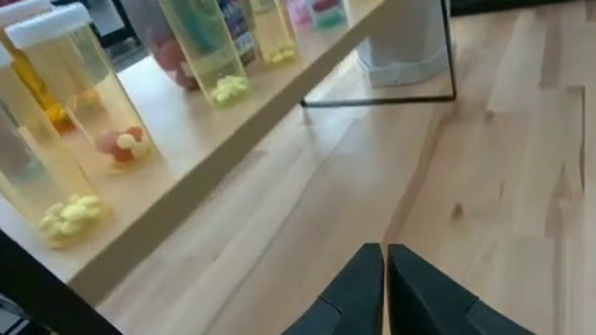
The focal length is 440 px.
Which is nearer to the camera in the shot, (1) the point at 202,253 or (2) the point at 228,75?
(2) the point at 228,75

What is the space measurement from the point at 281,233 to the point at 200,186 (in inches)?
5.98

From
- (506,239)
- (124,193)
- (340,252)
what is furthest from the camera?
(340,252)

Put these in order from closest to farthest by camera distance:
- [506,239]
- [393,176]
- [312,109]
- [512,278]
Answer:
[512,278] → [506,239] → [393,176] → [312,109]

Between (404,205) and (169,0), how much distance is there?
188 mm

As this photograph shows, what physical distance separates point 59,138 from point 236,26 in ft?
0.386

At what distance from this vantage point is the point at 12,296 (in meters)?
0.121

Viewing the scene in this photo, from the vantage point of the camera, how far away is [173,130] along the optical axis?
21.4cm

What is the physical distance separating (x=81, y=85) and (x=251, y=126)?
68 mm

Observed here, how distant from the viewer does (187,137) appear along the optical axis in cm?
20.3

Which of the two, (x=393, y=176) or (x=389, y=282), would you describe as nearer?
(x=389, y=282)

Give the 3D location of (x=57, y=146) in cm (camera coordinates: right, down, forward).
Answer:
(-7.8, -0.7, 15.1)

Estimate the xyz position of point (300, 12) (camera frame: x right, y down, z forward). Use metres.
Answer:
(0.002, -0.103, 0.294)

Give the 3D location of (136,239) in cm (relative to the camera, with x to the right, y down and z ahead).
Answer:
(-5.6, 2.5, 15.6)

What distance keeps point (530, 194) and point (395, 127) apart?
14.4 centimetres

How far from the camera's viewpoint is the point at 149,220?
6.33 inches

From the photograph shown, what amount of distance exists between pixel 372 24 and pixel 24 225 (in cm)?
23.1

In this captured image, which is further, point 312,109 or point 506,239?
point 312,109

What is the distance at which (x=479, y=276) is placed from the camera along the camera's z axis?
227mm

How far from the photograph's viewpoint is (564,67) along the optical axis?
0.464 metres

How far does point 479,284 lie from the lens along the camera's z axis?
0.731 ft

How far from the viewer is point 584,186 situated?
0.244 meters

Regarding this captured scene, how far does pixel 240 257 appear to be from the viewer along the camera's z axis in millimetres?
321
